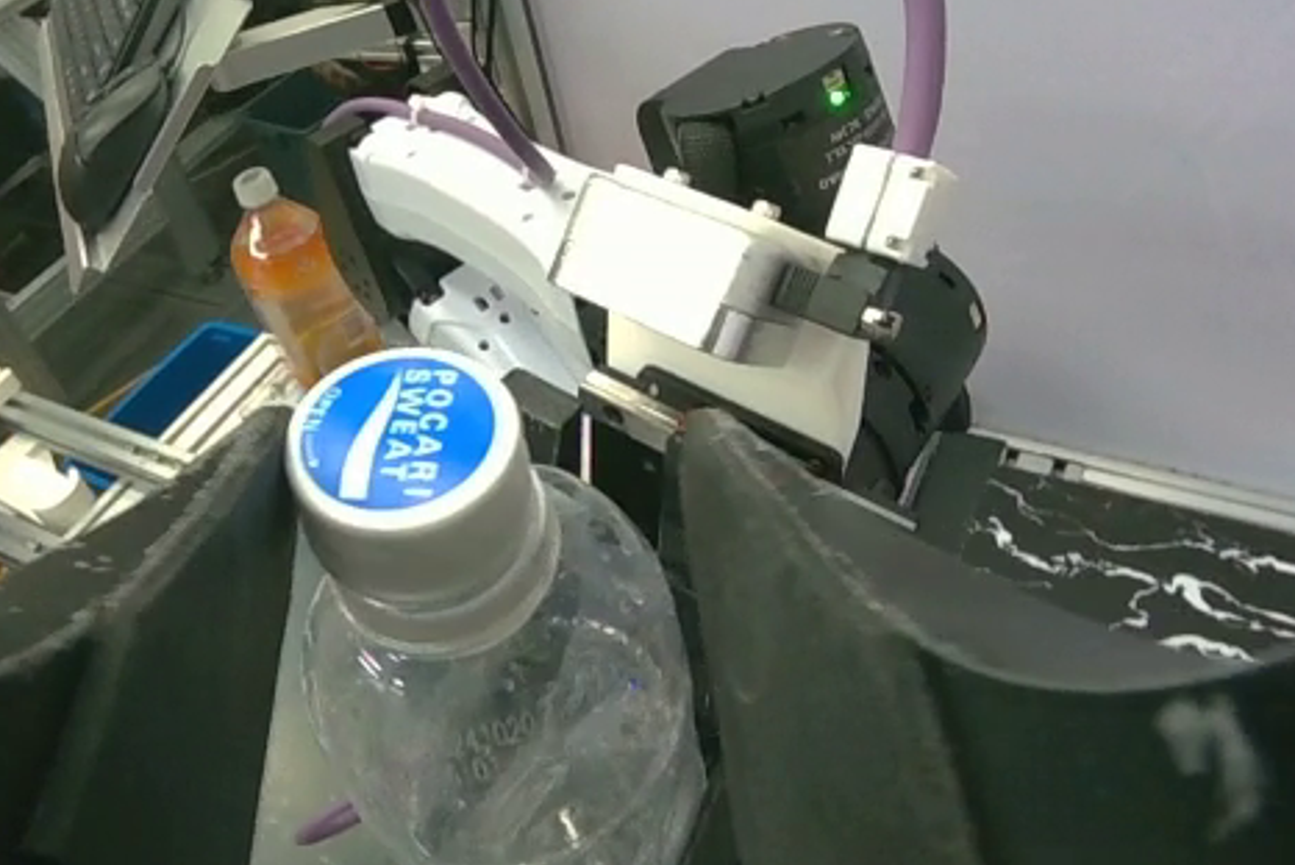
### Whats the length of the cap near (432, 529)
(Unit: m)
0.040

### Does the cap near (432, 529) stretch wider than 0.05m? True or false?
False.

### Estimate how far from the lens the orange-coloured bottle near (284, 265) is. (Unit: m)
0.843

